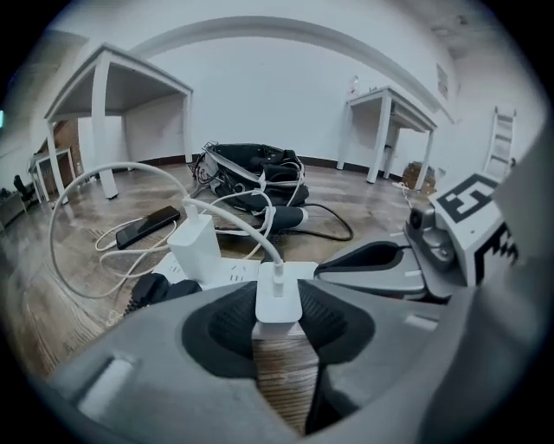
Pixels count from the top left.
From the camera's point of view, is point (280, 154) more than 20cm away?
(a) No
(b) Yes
b

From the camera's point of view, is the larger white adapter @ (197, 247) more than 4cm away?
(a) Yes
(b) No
a

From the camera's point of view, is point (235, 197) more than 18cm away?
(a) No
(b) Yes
b

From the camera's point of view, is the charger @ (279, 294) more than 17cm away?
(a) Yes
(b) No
b

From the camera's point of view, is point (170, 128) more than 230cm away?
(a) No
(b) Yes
a

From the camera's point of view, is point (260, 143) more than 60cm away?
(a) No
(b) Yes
b

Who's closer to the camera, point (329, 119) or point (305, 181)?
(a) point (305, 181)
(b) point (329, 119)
a

